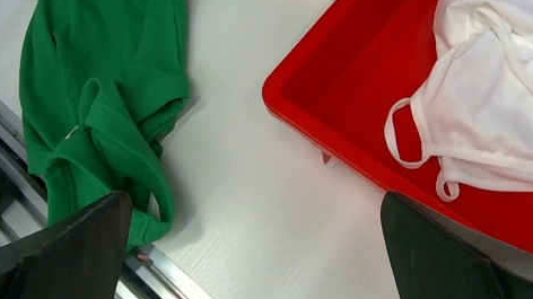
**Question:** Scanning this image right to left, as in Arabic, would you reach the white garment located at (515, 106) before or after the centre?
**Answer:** before

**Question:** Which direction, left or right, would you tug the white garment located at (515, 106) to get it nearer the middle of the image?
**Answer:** left

